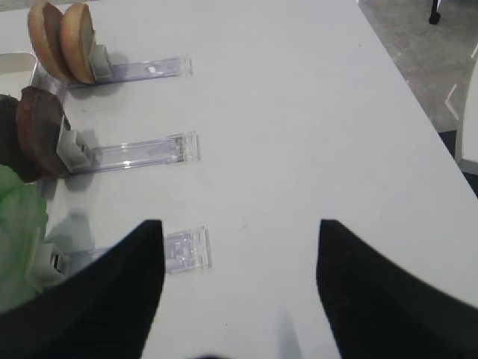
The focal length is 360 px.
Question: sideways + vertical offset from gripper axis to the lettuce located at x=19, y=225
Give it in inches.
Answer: 6.6 in to the left, 3.0 in down

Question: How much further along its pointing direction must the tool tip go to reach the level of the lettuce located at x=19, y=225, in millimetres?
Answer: Approximately 141 mm

